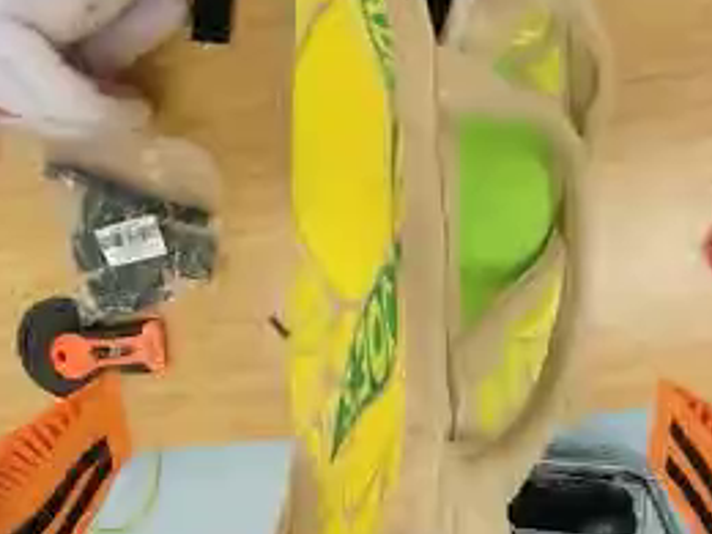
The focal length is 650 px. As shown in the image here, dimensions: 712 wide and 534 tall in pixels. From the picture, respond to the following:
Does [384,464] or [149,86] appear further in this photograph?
[149,86]

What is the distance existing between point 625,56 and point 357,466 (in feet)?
1.163

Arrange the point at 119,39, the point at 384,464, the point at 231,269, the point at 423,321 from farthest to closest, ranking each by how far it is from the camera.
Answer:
the point at 231,269 → the point at 119,39 → the point at 384,464 → the point at 423,321

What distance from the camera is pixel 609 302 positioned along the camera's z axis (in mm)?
508

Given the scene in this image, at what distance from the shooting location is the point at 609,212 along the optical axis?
1.627 ft

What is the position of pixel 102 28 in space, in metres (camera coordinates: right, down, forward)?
(-0.190, -0.179, 0.492)

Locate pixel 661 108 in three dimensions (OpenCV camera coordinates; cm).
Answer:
(22.8, -11.9, 47.4)

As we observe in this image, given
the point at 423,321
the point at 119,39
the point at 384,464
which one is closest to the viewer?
the point at 423,321

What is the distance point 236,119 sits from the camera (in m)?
0.541

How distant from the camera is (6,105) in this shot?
44.7 centimetres

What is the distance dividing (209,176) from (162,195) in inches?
1.71

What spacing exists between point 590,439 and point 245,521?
29.35 inches

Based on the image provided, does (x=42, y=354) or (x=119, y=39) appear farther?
(x=42, y=354)

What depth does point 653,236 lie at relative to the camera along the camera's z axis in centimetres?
49.2

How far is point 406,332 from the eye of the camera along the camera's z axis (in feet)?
0.812

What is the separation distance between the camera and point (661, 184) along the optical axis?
1.589 ft

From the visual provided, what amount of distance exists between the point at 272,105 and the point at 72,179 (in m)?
0.187

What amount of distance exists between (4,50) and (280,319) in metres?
0.284

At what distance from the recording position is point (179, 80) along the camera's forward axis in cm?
54.4

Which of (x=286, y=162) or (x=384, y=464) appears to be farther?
(x=286, y=162)

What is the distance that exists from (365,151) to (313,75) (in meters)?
0.088

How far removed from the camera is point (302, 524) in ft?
1.249

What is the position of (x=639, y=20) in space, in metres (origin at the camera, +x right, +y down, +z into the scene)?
(0.208, -0.182, 0.466)
